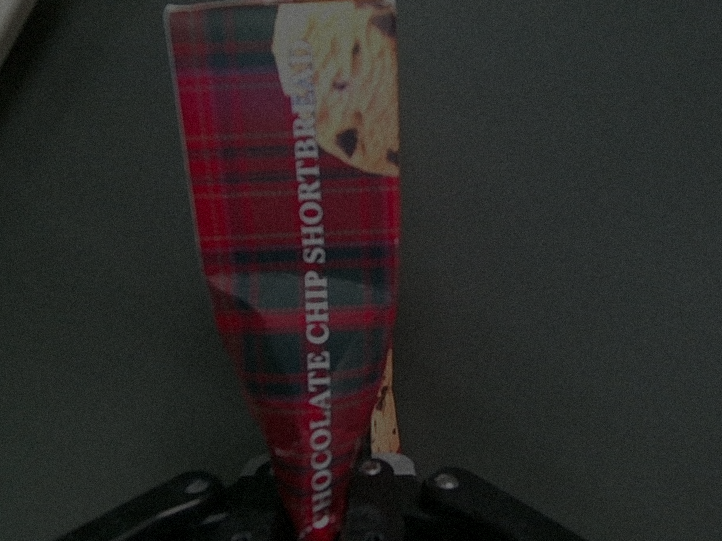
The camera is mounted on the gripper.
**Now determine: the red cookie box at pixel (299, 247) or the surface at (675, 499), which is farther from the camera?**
surface at (675, 499)

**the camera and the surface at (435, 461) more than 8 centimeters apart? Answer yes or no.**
Yes

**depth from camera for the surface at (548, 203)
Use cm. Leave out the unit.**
16.7

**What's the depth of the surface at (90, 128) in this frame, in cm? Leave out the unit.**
16.7

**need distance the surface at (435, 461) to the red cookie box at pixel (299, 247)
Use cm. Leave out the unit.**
14.2

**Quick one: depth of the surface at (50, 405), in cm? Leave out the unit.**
19.1

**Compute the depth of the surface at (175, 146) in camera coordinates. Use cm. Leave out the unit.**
16.7

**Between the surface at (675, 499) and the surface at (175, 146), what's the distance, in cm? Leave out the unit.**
24.5

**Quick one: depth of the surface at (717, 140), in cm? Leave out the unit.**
16.0

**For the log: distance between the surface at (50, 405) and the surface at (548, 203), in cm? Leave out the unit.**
21.3

